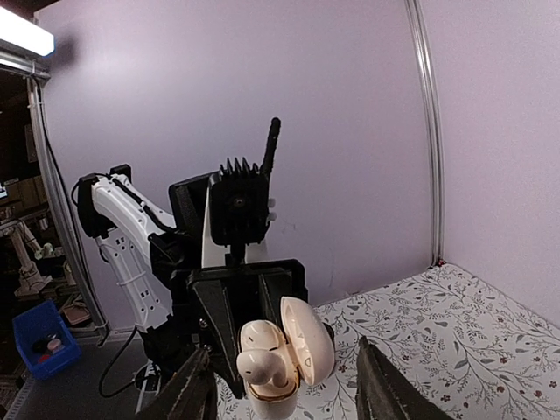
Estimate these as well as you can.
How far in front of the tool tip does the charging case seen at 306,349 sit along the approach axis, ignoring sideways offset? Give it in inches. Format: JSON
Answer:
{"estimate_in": 0.5}
